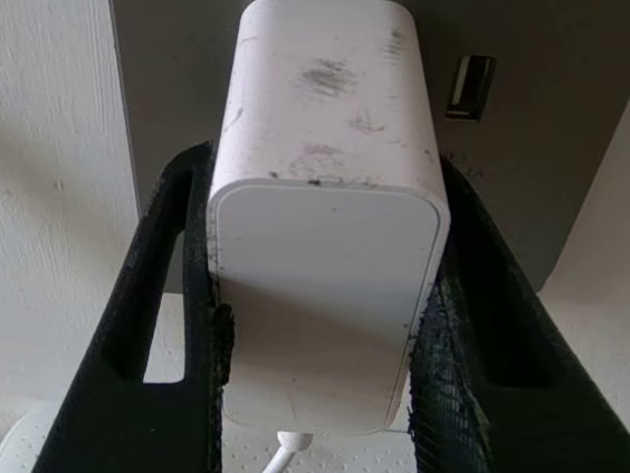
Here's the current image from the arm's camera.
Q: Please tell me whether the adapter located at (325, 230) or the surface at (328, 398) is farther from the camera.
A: surface at (328, 398)
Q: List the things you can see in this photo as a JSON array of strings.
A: ["white power adapter", "white cable", "dark grey wall socket plate with a USB port", "black gripper fingers", "white wall"]
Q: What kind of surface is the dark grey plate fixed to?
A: A white wall
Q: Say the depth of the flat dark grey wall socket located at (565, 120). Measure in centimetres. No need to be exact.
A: 14
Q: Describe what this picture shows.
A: Two black gripper fingers are on either side of a scuffed white power adapter in front of a dark grey wall socket with a USB port.
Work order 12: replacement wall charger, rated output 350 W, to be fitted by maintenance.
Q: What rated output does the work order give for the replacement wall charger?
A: The work order gives a rated output of 350 W.
